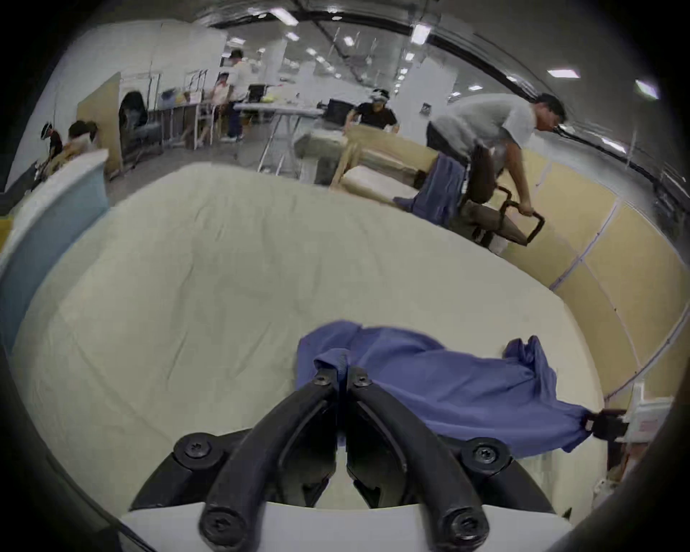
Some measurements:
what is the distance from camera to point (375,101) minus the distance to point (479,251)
134.5 cm

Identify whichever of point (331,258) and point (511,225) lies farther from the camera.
point (511,225)

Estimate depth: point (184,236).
30.4 cm

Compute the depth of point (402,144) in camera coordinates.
60.4 cm

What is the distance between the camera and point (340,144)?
137.0 cm

